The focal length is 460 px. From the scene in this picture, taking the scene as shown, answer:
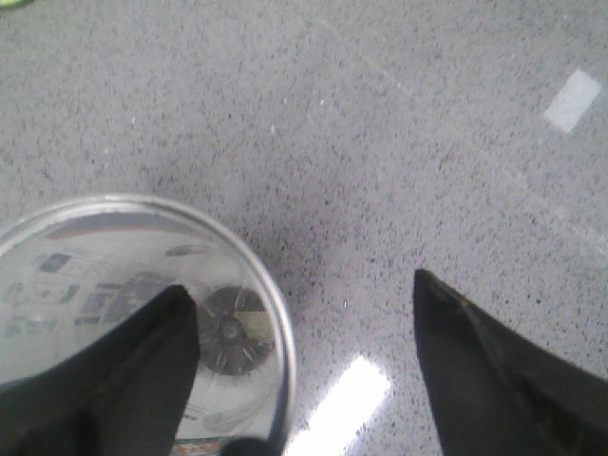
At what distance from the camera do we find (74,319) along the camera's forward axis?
0.28 metres

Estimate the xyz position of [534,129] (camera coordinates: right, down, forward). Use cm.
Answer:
(17.4, -5.9, 35.6)

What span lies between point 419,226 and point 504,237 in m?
0.06

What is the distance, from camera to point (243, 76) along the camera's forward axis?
1.120 feet

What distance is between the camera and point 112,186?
309mm

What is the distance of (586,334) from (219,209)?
26.1 centimetres

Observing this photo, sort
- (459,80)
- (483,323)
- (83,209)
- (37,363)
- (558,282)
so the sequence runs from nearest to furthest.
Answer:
(483,323), (37,363), (83,209), (558,282), (459,80)

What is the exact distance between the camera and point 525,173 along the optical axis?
0.34 meters

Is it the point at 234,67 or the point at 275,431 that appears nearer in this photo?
the point at 275,431

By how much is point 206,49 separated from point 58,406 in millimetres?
316

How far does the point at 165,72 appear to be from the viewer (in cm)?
33.5

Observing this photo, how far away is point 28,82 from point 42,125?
0.114 feet

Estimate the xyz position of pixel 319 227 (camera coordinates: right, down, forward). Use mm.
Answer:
(10, 14, 317)

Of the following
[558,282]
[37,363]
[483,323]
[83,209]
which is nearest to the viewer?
[483,323]

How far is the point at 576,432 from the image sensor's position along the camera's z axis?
6.2cm

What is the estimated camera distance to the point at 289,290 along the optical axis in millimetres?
303

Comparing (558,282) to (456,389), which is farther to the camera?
(558,282)

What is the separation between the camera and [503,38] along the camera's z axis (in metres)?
0.38

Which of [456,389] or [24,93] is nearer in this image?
[456,389]

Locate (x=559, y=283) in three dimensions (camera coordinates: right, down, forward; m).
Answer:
(0.176, 0.053, 0.325)

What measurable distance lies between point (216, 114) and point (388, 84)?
0.13m

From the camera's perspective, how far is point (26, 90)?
1.052ft

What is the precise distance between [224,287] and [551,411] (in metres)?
0.25
